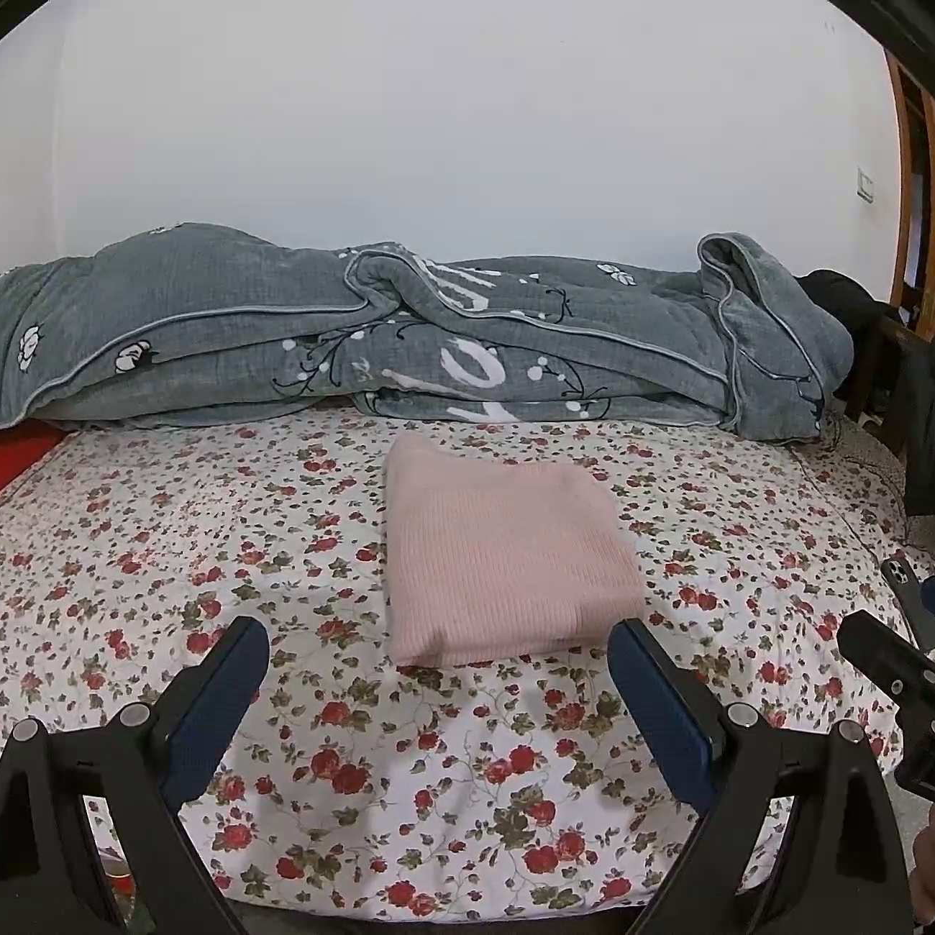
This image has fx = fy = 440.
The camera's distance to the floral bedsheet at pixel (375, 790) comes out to 23.9 cm.
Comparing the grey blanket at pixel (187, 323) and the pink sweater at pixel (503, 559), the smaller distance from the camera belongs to the pink sweater.
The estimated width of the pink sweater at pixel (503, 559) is 19.7 cm.
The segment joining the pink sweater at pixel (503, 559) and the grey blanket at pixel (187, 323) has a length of 53.2 cm.
